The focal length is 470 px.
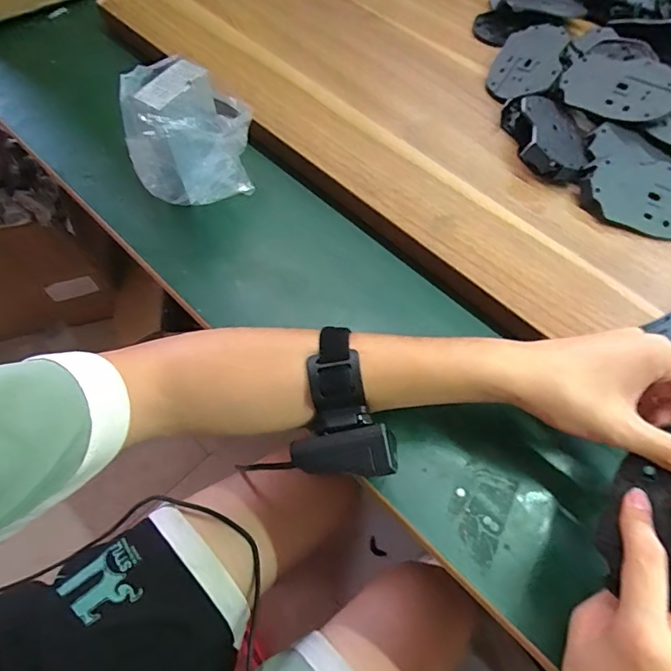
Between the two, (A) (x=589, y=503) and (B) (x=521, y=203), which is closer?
(A) (x=589, y=503)

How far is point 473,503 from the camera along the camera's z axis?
34.2 centimetres

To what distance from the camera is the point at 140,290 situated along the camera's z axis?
1057 millimetres

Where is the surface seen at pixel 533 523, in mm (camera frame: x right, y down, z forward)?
(142, 135, 339)

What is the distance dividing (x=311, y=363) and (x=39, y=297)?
3.113 ft

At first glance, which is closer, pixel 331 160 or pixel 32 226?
pixel 331 160

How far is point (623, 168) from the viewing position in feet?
1.489

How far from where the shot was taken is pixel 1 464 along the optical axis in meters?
0.236

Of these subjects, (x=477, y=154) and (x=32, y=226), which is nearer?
(x=477, y=154)

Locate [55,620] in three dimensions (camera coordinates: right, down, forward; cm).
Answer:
(-24.1, 24.5, 40.6)

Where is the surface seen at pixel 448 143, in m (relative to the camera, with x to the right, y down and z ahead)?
(0.117, -0.200, 0.490)

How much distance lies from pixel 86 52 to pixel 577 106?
1.790 ft

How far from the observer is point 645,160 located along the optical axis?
45.8 centimetres

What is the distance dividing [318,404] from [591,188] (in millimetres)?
336

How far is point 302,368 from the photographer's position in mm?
316

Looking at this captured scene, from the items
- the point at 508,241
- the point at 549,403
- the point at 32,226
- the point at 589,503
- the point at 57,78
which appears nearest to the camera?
the point at 549,403

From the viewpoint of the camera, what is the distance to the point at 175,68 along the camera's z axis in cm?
38.9

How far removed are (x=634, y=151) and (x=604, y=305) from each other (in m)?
0.181

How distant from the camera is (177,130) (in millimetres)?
371

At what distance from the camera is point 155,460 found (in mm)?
1085

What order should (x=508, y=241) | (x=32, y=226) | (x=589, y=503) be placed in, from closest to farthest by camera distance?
(x=589, y=503)
(x=508, y=241)
(x=32, y=226)

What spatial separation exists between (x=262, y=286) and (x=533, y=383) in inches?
9.74

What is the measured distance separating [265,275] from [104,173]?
199mm
